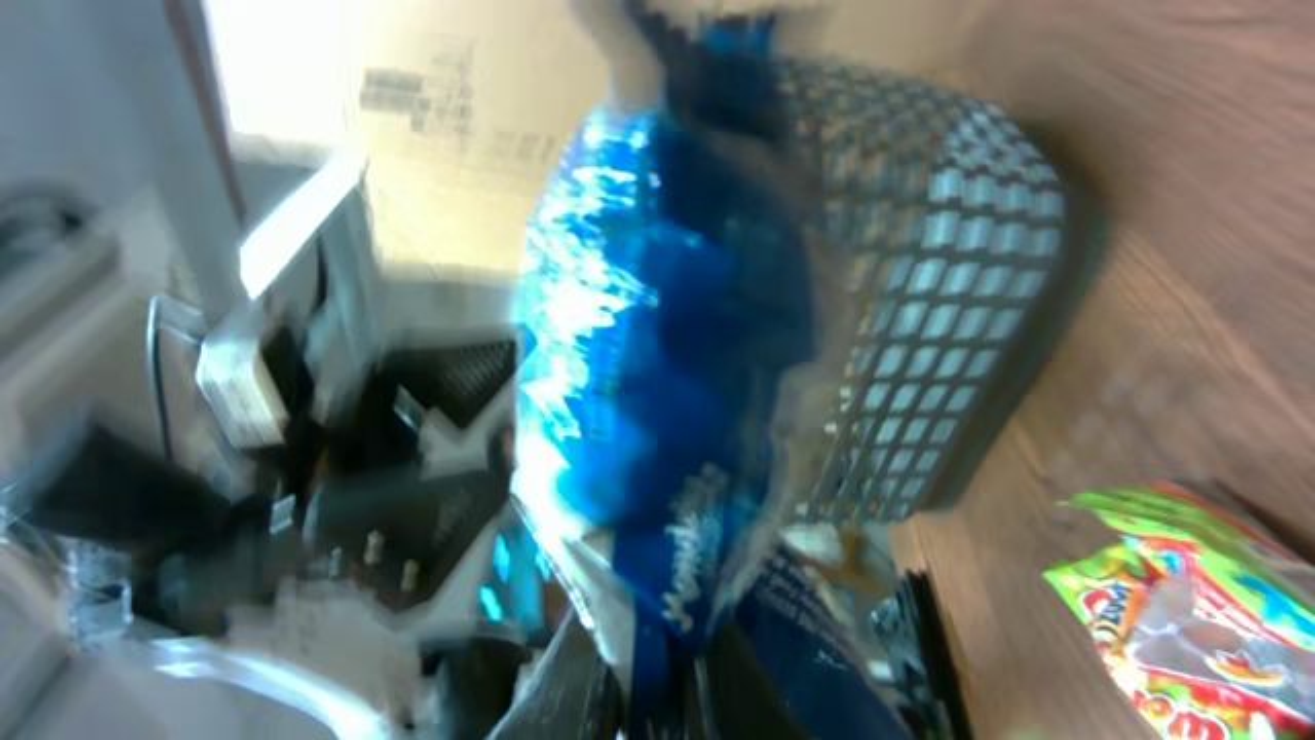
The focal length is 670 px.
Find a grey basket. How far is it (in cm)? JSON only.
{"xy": [956, 214], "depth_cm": 42.0}
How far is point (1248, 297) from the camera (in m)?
0.34
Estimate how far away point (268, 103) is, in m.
0.84
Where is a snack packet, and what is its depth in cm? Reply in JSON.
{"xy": [1188, 599], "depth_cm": 28.9}
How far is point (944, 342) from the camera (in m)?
0.45
